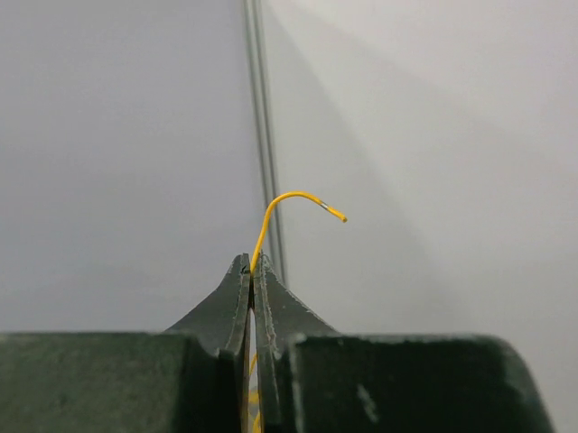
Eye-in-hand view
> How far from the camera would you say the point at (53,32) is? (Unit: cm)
61.2 cm
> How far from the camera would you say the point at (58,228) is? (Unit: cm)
66.5 cm
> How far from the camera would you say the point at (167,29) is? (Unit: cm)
73.1 cm
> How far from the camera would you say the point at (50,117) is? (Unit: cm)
62.7 cm
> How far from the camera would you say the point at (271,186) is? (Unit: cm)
92.0 cm
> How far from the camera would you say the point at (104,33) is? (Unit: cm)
66.2 cm
